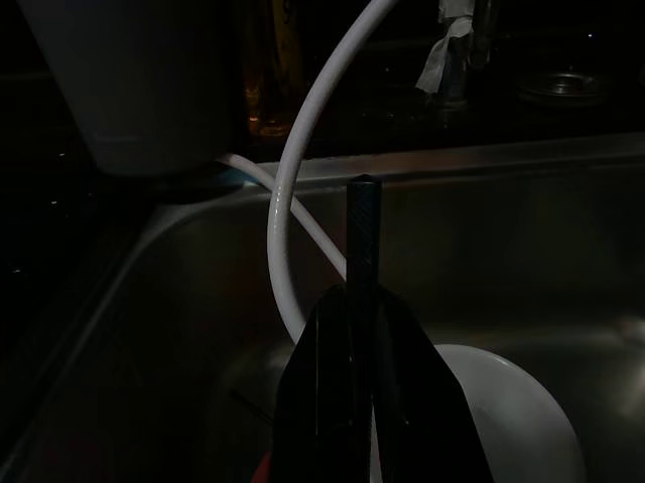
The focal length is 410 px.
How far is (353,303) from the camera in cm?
9.0

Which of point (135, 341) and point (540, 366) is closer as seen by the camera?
point (135, 341)

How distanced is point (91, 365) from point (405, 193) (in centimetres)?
24.9

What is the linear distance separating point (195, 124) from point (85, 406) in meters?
0.191

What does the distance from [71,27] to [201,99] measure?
0.083 metres

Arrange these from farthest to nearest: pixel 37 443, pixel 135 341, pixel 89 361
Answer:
pixel 135 341 → pixel 89 361 → pixel 37 443

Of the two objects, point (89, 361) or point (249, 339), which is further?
point (249, 339)

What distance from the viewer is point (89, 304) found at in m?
0.224

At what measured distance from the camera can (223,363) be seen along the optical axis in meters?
0.356

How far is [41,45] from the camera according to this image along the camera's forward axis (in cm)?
26.2

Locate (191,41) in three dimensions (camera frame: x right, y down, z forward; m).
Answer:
(-0.086, -0.122, 0.267)

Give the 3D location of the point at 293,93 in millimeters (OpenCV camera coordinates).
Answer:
(-23, -112, 336)

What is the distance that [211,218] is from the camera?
0.324 metres

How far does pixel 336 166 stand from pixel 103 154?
0.175 metres

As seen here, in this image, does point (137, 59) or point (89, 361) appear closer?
point (89, 361)

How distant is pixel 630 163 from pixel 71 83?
16.60 inches

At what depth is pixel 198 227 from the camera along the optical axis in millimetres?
318

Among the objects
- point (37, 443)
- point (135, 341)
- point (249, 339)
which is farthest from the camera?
point (249, 339)

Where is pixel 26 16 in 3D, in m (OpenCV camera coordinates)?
(-0.183, -0.130, 0.252)

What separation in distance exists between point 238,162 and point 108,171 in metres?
0.096

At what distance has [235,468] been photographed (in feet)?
0.994

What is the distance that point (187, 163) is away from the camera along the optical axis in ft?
0.986

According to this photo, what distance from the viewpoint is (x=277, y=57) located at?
318 millimetres
